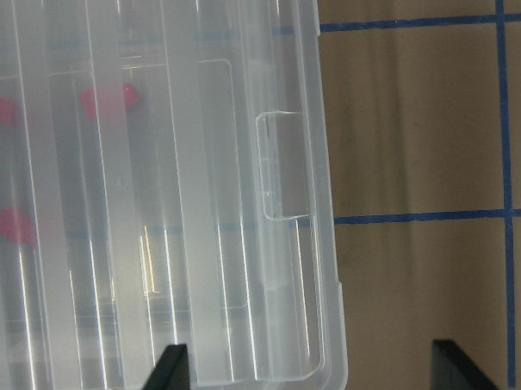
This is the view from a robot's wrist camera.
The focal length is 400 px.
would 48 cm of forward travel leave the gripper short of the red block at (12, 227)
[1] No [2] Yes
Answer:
[1] No
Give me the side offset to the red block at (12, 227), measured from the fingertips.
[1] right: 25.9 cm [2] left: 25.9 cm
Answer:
[2] left: 25.9 cm
